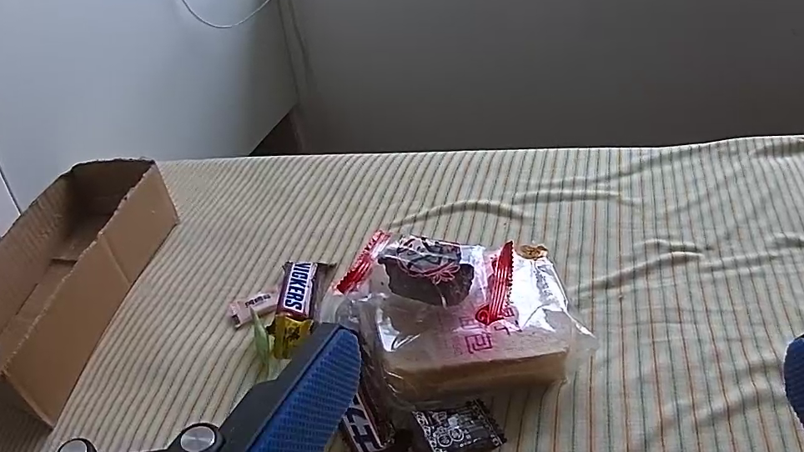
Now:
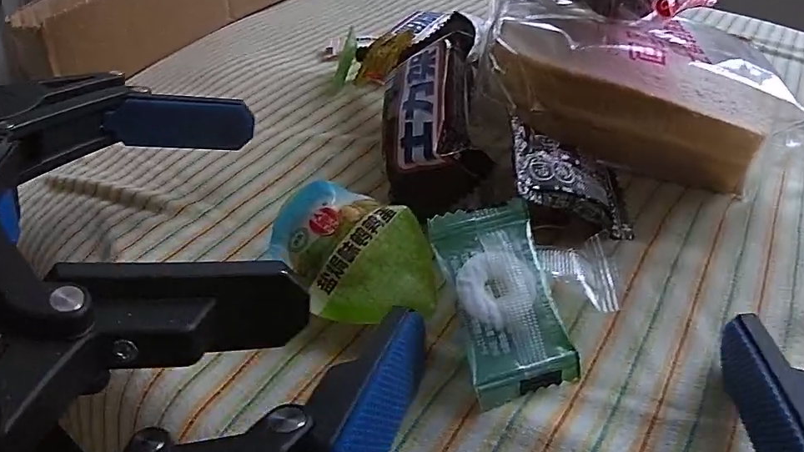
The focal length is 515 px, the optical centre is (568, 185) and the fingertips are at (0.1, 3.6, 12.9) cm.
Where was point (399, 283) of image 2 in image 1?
out of view
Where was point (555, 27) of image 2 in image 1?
[415, 337]
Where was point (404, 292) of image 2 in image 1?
out of view
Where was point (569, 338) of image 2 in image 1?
out of view
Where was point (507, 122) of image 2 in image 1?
[411, 411]
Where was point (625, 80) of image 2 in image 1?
[470, 359]
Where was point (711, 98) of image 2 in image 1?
[527, 349]
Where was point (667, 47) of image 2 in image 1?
[489, 330]
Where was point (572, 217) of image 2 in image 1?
out of view
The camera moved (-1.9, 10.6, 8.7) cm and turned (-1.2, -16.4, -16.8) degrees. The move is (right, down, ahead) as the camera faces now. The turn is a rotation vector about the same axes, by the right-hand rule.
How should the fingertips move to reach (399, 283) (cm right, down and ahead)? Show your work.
Match in image 1: out of view, so can't triangulate
Estimated depth ≈ 11.7 cm
Right of the camera ≈ -4.1 cm
Down from the camera ≈ 2.4 cm
Offset = (right, down, depth) − fingertips = (-4.1, 2.4, 11.7) − (0.1, 3.6, 12.9) = (-4.2, -1.2, -1.2) cm
If I closed now, would that point be between the fingertips? maybe
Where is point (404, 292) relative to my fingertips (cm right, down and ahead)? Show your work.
Match in image 1: out of view, so can't triangulate
Estimated depth ≈ 11.7 cm
Right of the camera ≈ -3.9 cm
Down from the camera ≈ 2.6 cm
Offset = (right, down, depth) − fingertips = (-3.9, 2.6, 11.7) − (0.1, 3.6, 12.9) = (-4.0, -1.0, -1.2) cm
If I closed now, would that point be between the fingertips? maybe
